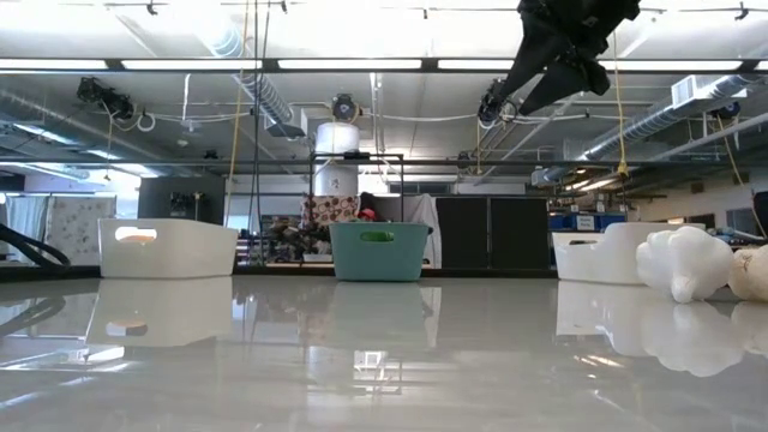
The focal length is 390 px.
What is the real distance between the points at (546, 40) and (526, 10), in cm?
8.1
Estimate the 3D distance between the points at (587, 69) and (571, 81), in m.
0.041
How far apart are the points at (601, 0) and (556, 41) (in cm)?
6.6
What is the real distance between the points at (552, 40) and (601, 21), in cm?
5.8
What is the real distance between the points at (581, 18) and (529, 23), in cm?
5.0
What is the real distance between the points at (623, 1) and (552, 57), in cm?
8.5
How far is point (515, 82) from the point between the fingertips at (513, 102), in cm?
3.5
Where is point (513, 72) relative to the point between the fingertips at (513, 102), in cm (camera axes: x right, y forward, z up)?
-1.0, -3.0, 2.3
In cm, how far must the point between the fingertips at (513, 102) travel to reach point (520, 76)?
4.0
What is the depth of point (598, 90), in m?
0.457
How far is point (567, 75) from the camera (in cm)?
44.8
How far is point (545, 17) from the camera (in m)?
0.381
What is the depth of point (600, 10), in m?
0.388
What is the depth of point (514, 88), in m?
0.418
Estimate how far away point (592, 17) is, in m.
0.388
